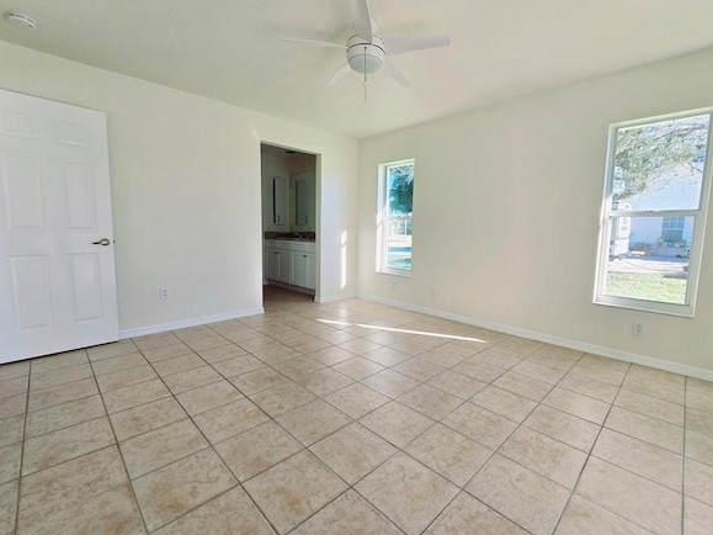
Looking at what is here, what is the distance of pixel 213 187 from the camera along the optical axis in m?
3.75

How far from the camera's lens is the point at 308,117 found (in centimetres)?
411

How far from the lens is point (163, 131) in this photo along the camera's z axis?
3.35 metres

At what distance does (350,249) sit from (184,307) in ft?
8.45

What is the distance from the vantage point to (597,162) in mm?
2879

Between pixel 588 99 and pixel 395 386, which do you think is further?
pixel 588 99

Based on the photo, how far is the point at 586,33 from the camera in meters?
2.21

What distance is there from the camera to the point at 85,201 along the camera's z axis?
9.63 feet

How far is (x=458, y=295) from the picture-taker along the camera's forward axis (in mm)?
4054

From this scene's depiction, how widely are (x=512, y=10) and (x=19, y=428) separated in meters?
3.84

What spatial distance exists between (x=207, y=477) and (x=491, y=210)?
11.5ft

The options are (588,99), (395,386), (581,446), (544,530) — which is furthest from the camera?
(588,99)

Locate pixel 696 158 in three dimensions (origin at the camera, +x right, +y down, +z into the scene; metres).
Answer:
(2.72, -0.87, 2.48)

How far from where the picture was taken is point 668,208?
102 inches

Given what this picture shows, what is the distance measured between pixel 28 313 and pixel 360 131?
4.13 m

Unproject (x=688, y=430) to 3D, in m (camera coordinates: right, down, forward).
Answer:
(1.97, 0.96, 1.86)

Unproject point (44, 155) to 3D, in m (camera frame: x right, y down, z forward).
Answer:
(-2.58, -0.93, 2.73)

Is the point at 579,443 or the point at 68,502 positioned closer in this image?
the point at 68,502

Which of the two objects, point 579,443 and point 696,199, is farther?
point 696,199

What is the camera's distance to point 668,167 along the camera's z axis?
2607 millimetres

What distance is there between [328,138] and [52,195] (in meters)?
3.21

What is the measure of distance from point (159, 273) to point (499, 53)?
12.4 feet

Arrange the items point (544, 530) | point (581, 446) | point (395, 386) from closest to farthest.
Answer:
point (544, 530), point (581, 446), point (395, 386)
